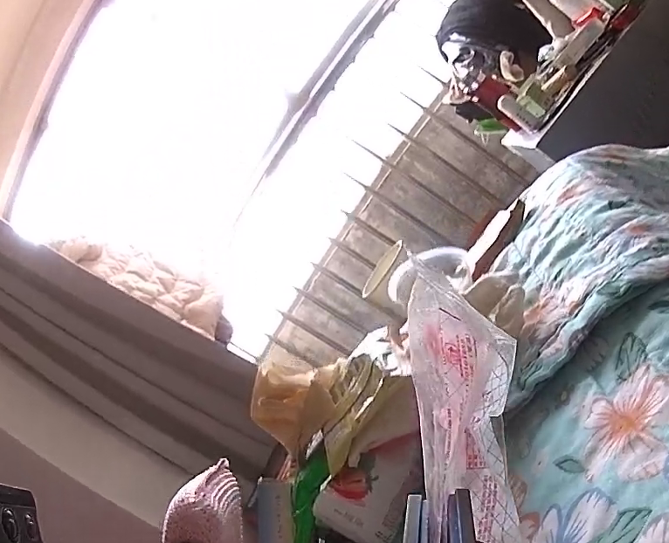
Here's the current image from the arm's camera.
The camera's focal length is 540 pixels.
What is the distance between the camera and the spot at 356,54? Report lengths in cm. 235.9 cm
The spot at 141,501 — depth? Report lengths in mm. 1457 mm
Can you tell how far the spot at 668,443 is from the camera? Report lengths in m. 0.189 m
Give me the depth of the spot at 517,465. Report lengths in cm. 29.5 cm
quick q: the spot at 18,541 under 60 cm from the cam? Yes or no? yes
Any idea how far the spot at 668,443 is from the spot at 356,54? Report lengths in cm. 242.7 cm
